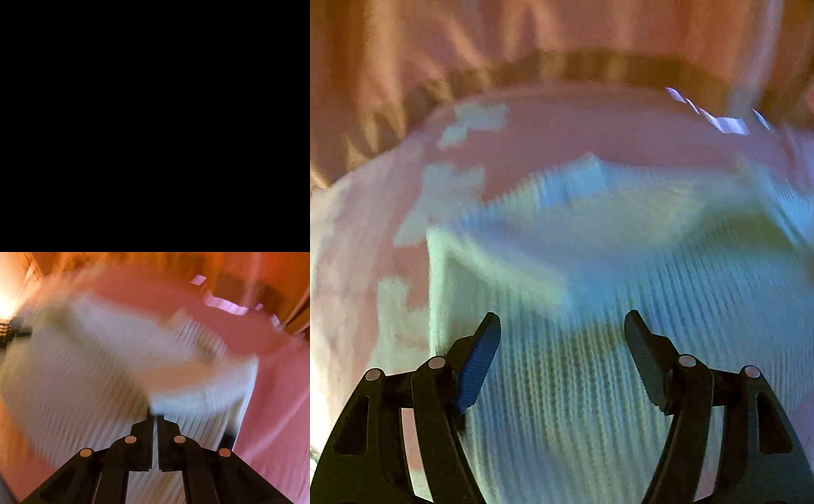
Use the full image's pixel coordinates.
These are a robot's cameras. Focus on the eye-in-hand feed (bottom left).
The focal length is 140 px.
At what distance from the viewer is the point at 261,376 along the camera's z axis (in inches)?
7.21

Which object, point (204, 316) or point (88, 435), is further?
point (204, 316)

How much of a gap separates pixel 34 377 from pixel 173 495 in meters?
0.268

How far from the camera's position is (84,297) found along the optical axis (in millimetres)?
284

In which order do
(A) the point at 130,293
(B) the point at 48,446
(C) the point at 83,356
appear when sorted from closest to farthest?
1. (B) the point at 48,446
2. (C) the point at 83,356
3. (A) the point at 130,293

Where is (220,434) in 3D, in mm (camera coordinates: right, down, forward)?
(77, 67, 146)

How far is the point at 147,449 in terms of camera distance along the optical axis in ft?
0.250

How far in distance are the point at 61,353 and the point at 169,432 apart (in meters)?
0.219

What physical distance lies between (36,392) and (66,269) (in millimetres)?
447

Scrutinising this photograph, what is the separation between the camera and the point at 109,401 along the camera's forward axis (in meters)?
0.169

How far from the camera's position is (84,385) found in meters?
0.178

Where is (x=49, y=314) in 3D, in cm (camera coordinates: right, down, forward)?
(-26.5, -15.8, 26.3)

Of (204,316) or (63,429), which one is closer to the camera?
(63,429)

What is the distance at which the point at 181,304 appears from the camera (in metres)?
0.269

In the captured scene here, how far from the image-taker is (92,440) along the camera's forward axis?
0.146 m

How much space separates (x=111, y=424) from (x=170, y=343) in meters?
0.139

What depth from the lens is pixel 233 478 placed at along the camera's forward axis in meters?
0.049

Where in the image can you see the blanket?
(295,405)
